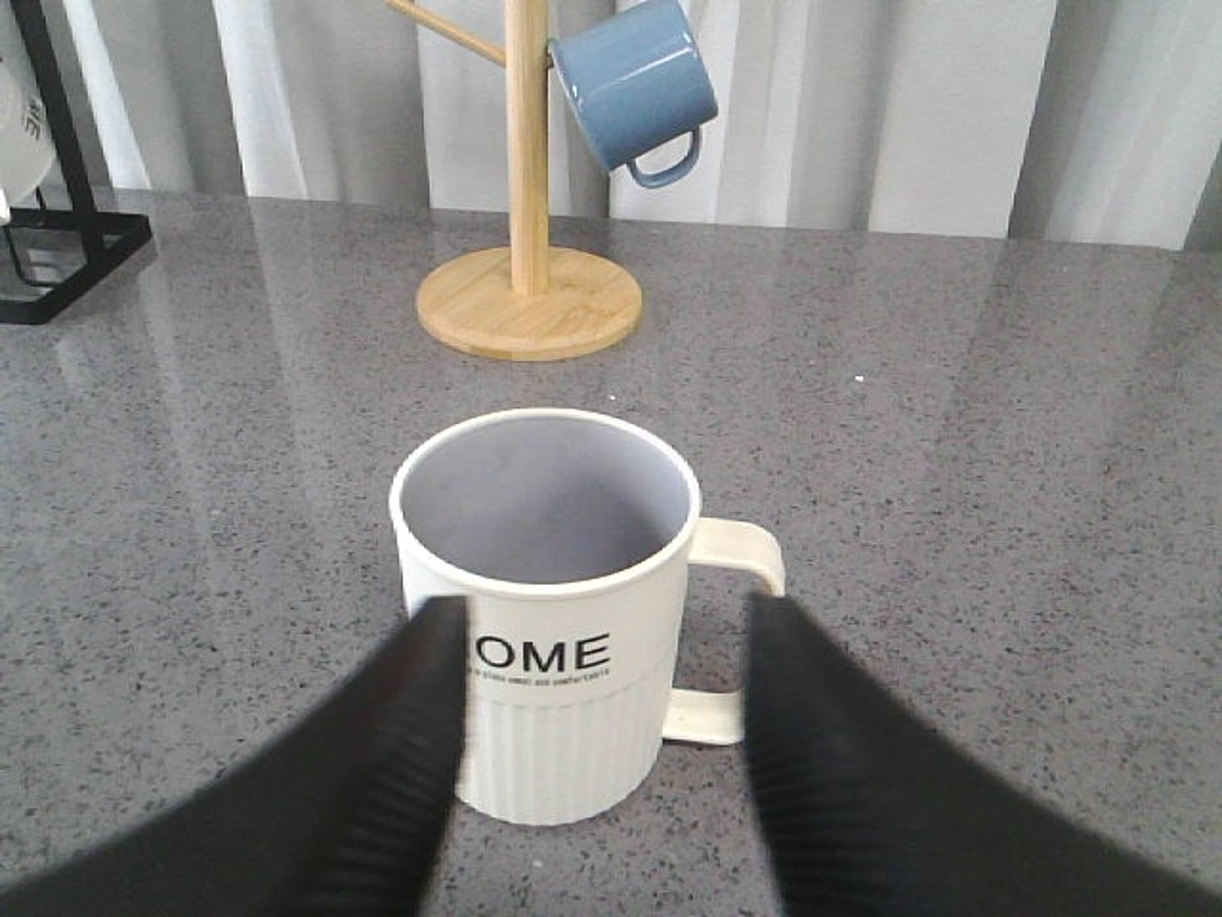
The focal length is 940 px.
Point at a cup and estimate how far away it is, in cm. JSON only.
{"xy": [558, 516], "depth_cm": 30.5}
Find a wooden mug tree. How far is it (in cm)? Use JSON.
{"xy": [527, 300], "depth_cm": 53.8}
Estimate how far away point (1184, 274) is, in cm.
62.1
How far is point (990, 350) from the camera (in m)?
0.53
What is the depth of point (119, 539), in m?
0.38
